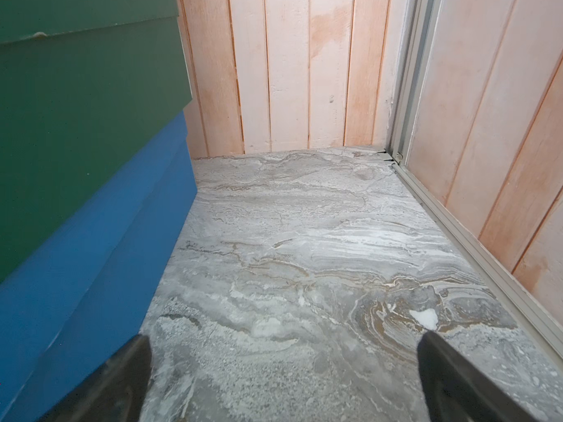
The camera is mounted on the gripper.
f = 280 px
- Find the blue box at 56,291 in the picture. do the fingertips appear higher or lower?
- In the picture, the fingertips appear lower than the blue box at 56,291.
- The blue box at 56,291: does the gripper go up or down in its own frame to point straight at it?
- The gripper should go down.
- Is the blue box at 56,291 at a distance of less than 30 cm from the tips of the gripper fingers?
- yep
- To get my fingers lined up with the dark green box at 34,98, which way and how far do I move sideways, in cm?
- Estimate: 12.0 cm to the left.
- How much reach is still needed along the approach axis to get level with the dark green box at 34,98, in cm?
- Estimated 7.2 cm.
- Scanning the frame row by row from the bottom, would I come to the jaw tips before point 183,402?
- Nope.
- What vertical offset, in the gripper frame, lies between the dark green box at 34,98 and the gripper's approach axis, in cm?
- Offset is 6.7 cm up.
